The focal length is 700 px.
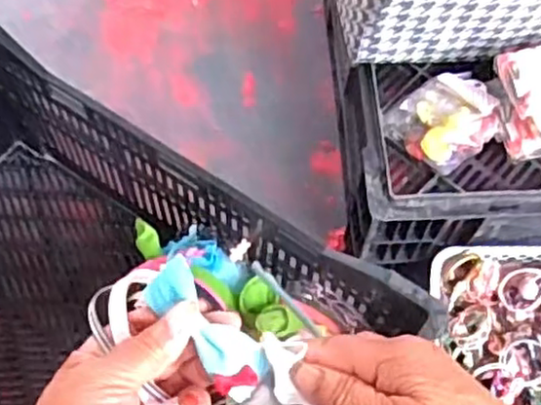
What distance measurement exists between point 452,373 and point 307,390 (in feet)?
0.219

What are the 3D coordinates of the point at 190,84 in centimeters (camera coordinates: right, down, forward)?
(-11.1, -15.8, 100.5)

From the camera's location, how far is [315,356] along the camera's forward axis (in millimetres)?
329

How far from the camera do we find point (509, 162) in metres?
0.742

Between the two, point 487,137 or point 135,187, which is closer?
point 487,137

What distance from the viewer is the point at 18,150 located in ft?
3.063

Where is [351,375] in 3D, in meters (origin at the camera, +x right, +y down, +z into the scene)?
(0.038, 0.080, 0.314)

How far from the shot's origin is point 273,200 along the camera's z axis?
0.922 m

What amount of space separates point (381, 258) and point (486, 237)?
4.64 inches

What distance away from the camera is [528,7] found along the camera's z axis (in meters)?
0.700

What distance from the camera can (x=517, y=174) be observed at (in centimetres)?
74.4

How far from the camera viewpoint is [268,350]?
32.8 centimetres

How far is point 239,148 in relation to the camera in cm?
97.0

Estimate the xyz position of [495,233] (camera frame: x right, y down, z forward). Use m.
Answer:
(0.250, 0.037, 0.777)

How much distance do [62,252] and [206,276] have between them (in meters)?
0.238

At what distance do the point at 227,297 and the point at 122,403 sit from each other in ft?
1.327

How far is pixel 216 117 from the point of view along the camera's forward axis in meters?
0.993

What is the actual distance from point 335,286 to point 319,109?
0.389m

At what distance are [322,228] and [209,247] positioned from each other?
0.215m
